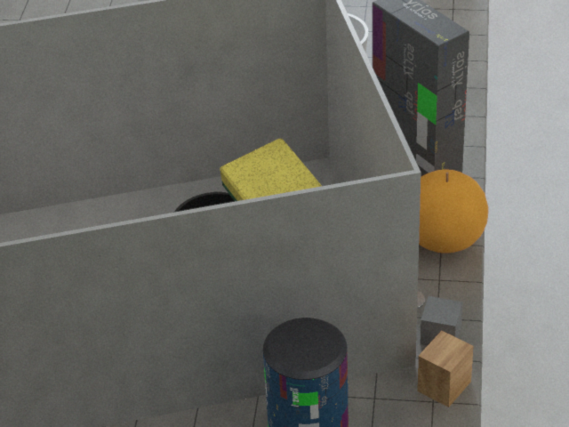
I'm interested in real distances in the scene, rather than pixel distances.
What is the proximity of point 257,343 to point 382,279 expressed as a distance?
0.387 ft

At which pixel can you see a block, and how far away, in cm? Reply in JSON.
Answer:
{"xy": [444, 368], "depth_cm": 125.2}

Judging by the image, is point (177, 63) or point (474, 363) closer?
point (474, 363)

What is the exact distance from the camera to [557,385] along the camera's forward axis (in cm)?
241.4

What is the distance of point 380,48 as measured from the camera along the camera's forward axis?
1.437m

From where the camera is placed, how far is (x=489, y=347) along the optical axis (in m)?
2.483

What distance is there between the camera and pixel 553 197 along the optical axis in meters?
2.759

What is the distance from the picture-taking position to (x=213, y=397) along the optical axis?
1.285 meters

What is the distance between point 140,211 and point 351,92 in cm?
25.9

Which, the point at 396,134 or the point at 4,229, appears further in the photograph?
the point at 4,229

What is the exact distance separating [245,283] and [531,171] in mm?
1690

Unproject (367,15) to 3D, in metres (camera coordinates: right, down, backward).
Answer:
(0.096, -0.227, -1.727)

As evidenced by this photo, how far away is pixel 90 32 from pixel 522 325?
1.330m

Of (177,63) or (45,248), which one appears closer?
(45,248)

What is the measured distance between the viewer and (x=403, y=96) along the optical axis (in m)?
1.440

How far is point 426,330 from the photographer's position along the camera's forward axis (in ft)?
4.334

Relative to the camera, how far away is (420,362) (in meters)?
1.268

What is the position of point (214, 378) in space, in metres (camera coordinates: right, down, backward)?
(-0.059, 0.139, -1.270)
